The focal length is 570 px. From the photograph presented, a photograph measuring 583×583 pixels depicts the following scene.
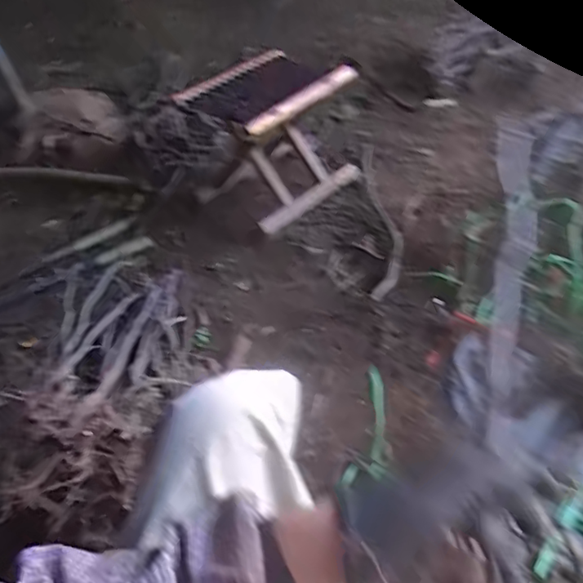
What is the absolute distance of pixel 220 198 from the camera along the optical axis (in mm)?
1494

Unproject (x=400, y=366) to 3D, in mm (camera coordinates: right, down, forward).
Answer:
(209, 144, 1098)

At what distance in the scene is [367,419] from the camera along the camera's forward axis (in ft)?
3.40

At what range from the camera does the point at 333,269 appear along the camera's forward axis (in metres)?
1.25

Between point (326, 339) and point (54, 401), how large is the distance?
564 mm

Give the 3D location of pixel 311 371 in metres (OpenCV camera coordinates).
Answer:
(0.040, 0.161, 1.154)

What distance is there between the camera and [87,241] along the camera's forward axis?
1542 millimetres

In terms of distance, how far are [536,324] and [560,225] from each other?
0.21m

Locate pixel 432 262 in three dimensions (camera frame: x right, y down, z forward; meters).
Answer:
(0.294, -0.060, 1.192)

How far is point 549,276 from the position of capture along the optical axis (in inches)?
43.75

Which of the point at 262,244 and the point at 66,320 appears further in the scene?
the point at 262,244

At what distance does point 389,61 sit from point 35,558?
1821mm

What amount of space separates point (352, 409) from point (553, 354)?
1.191 ft

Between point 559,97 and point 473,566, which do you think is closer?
point 473,566

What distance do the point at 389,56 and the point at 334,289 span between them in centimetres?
103.5

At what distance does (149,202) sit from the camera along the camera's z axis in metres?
1.54

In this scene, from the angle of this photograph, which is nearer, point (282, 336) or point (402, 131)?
point (282, 336)

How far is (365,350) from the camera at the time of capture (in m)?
1.12

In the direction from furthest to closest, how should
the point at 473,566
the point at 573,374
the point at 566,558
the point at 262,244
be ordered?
the point at 262,244, the point at 573,374, the point at 566,558, the point at 473,566

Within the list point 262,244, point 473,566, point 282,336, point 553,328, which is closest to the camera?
point 473,566

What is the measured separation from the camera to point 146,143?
1.66 metres

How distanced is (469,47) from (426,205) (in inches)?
30.24

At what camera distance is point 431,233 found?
1.24m
